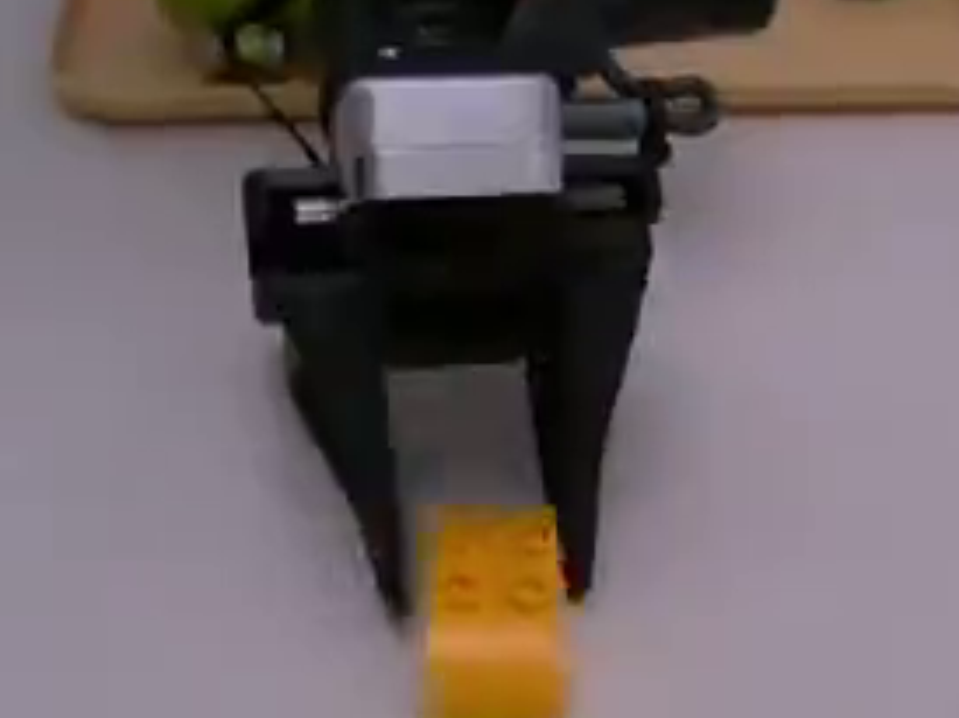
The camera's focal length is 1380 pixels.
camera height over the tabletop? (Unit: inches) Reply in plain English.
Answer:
The lens's height over the tabletop is 10.2 inches.
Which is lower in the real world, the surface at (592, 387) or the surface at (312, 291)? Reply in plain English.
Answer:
The one that's lower is the surface at (592, 387).
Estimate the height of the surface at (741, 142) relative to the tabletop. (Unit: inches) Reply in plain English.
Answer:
The surface at (741, 142) is 0.0 inches above the tabletop.
